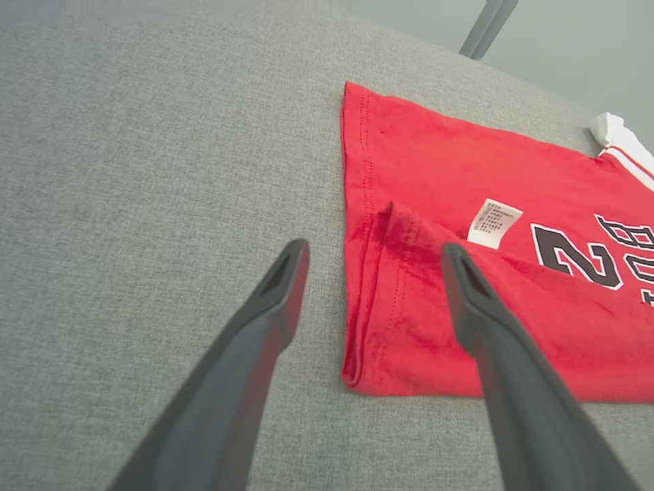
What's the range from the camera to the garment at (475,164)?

about 249 mm

